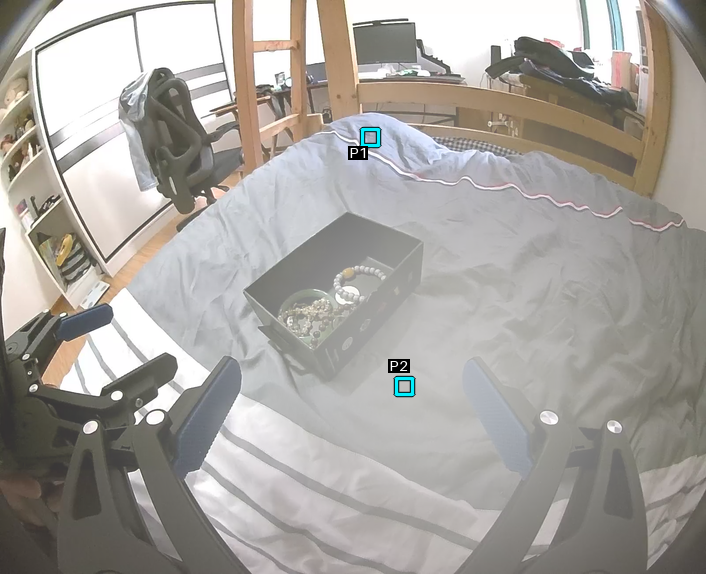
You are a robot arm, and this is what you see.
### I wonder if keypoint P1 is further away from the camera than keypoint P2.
yes

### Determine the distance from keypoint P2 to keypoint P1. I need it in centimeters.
50.8 cm

